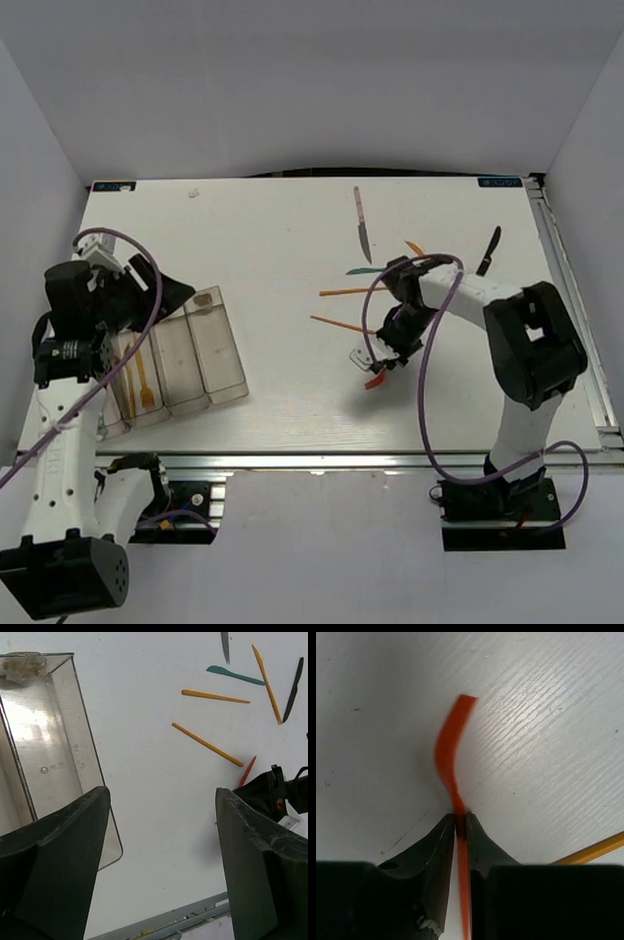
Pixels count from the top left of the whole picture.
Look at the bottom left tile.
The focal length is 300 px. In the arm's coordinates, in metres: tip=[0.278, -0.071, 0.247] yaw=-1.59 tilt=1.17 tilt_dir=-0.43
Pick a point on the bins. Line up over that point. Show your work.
Bins: pixel (33, 743)
Spot straight below the gripper: (32, 795)
Offset right in the image ≈ 0.007 m
Offset up in the image ≈ 0.059 m
Image right, in the arm's axes = (cos(yaw), sin(yaw)) = (cos(-1.59), sin(-1.59)) = (-0.019, -1.000)
Image up, in the arm's axes = (-sin(yaw), cos(yaw)) = (1.000, -0.019)
Move = offset right × image right + offset up × image up = 0.007 × (-0.019, -1.000) + 0.059 × (1.000, -0.019) = (0.059, -0.008) m
New position = tip + move = (0.278, -0.071) + (0.059, -0.008) = (0.337, -0.079) m
Length of the move = √(0.059² + (-0.008)²) = 0.060 m
Already lined up (within 0.02 m)? 0.060 ≥ 0.02, so no
